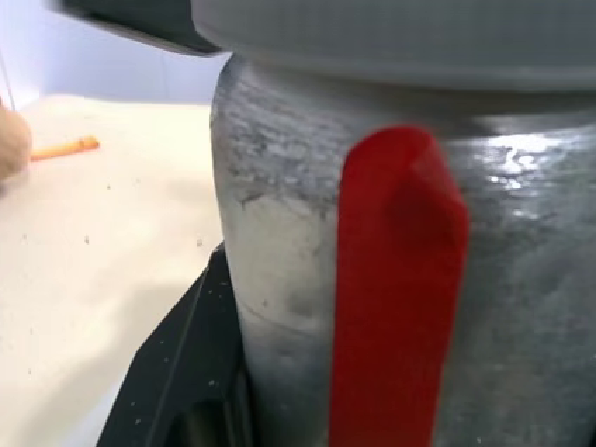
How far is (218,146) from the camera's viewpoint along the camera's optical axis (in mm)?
63

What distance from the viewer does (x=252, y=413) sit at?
0.222 feet

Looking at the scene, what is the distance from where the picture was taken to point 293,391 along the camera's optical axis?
0.06m

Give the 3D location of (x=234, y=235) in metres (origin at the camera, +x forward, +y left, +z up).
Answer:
(0.062, 0.007, -0.001)

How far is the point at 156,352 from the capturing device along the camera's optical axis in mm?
67

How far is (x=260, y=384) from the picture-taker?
0.213 ft

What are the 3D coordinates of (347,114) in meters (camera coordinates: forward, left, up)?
(0.056, -0.005, 0.011)

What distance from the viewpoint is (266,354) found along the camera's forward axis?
0.06 m

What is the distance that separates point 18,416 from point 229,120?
28.4cm

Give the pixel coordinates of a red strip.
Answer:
(397, 312)

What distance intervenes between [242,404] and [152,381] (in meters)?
0.01

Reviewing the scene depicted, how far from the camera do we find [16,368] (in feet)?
1.06

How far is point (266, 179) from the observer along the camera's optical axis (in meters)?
0.06

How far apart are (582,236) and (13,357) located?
1.129 feet
